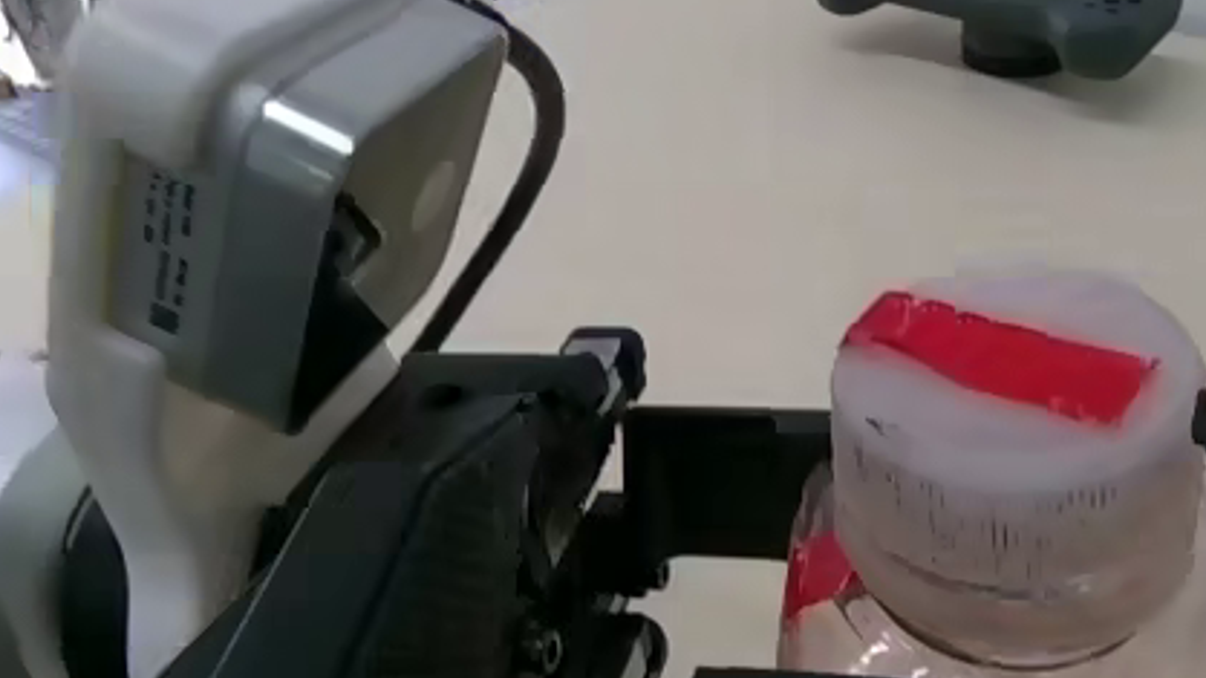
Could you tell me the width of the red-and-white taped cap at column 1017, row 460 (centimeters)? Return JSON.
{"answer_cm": 3.4}
